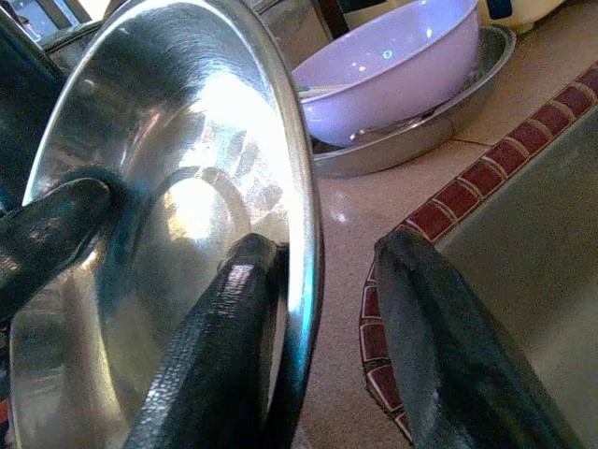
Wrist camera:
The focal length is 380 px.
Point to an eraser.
not found
